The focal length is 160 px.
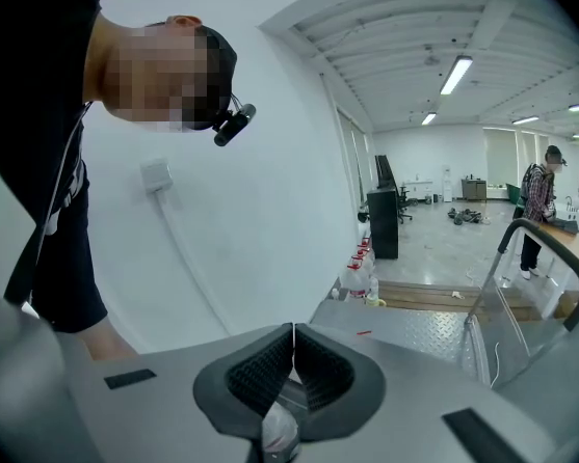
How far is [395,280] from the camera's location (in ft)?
5.333

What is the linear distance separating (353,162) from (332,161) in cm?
187.7

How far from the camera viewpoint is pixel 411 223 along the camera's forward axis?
122.06 inches

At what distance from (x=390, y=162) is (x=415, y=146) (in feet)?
3.074

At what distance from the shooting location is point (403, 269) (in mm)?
1776

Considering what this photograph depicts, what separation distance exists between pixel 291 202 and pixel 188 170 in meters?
0.556

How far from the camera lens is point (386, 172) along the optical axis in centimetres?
412.8

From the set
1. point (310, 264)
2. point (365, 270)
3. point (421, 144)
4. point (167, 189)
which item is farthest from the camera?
point (421, 144)

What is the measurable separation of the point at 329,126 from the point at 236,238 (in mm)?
1551

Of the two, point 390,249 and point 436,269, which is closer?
point 436,269

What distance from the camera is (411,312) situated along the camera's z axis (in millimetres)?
754

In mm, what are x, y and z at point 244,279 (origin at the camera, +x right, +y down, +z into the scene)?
(-187, 198, 618)

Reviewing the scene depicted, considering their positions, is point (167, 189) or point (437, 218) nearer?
point (167, 189)

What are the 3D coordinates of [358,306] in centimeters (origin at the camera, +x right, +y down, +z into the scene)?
(48.4, 52.4, 96.8)

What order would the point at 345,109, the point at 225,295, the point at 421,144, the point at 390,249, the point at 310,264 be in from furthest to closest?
the point at 421,144, the point at 345,109, the point at 390,249, the point at 310,264, the point at 225,295

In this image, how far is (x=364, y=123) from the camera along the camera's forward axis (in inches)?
139.42

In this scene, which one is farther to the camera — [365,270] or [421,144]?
[421,144]

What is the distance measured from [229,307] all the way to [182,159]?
0.556 metres

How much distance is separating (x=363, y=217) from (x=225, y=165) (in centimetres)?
280.6

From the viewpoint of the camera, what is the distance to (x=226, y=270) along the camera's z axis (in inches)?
21.83

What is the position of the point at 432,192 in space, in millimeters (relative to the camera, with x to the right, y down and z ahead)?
(4478, -1348, 3857)

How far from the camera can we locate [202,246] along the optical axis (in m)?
0.491

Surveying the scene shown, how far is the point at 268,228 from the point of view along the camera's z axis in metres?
0.746
